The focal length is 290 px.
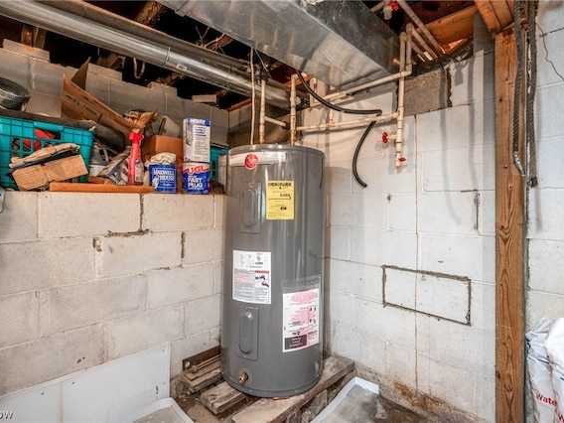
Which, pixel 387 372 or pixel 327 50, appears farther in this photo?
pixel 387 372

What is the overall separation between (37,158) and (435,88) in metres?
1.87

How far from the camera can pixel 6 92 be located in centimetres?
134

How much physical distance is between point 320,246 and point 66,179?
49.0 inches

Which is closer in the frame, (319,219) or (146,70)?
(319,219)

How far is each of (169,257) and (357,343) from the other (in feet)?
3.95

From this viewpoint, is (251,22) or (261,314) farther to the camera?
(261,314)

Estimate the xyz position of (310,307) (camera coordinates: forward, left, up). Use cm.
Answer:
(148, -14, -49)

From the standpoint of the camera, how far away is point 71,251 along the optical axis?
4.11 ft

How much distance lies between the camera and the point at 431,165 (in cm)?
148

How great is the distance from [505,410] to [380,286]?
0.69 meters

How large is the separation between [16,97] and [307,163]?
146cm

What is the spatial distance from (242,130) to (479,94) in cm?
174

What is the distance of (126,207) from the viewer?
1.42m

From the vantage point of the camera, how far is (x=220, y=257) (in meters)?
1.80

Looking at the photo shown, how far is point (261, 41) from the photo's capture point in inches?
47.6

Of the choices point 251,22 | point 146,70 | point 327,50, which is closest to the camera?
point 251,22

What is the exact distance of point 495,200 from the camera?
127 centimetres

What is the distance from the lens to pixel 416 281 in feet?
5.01

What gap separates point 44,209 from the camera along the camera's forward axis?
1.18 metres

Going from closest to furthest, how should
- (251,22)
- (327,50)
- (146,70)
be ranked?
1. (251,22)
2. (327,50)
3. (146,70)

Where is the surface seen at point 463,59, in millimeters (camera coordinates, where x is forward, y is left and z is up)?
(1419, -860, 725)

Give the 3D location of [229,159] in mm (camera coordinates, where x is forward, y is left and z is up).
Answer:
(1509, 274, 272)
